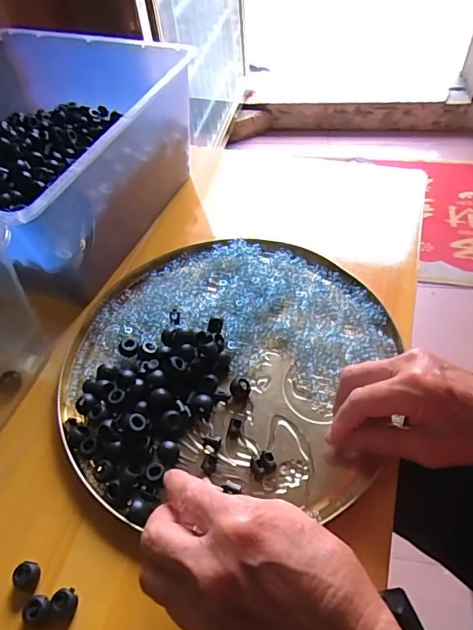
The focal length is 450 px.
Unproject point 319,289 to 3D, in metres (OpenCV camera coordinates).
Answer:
(0.081, -0.025, 0.442)

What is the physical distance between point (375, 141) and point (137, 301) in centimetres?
125.9

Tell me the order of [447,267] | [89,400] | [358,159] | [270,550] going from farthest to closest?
[358,159], [447,267], [89,400], [270,550]

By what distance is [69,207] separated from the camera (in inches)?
16.70

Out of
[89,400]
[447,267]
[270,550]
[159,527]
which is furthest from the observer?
[447,267]

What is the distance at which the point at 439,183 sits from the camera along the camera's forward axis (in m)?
1.305

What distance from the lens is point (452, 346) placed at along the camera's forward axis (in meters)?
1.013

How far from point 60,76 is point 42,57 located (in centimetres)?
3.1

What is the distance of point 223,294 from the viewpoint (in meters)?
0.437

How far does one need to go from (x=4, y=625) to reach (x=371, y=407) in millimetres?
285

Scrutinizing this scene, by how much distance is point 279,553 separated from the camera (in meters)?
0.225

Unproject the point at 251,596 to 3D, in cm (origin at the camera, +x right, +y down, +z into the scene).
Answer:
(0.7, 13.7, 22.0)

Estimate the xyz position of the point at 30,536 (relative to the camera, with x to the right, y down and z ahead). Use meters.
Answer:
(-0.153, 0.165, 0.335)

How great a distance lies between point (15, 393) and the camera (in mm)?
402

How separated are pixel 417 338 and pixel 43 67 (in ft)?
2.962

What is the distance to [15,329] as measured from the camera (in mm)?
432

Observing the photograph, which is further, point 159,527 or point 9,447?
point 9,447

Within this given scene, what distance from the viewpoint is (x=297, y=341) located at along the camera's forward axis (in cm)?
40.9

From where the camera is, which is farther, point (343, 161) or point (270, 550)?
point (343, 161)

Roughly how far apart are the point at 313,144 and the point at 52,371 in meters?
1.283

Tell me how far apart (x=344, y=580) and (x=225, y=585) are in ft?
0.194

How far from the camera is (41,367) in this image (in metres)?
0.414

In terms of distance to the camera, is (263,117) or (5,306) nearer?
(5,306)
